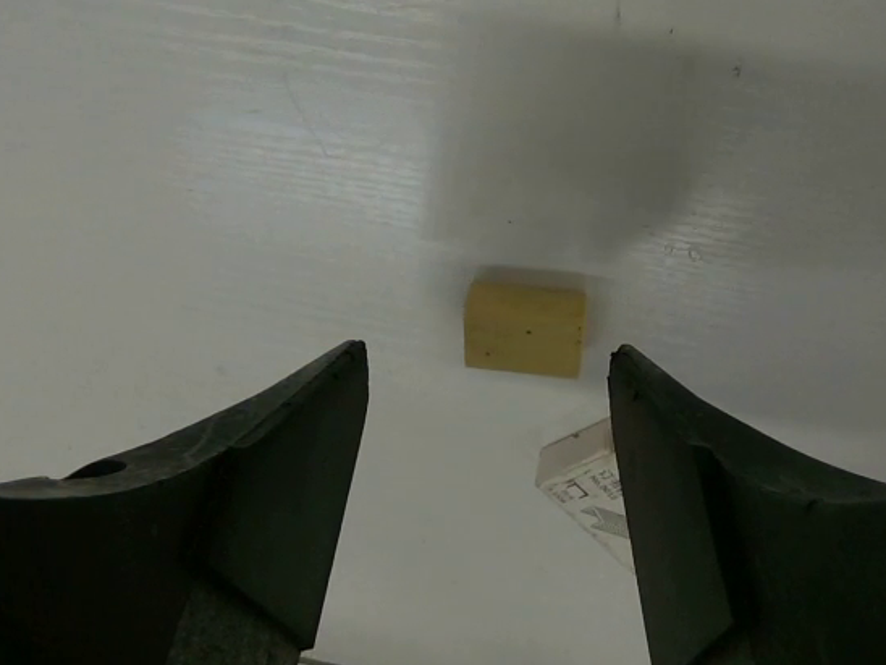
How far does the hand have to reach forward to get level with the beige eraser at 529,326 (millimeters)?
~16 mm.

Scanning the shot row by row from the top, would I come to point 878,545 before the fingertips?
No.

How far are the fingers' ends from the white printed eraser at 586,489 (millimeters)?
~71 mm.

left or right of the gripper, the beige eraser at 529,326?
Right.

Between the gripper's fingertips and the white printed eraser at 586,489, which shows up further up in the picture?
The gripper's fingertips.

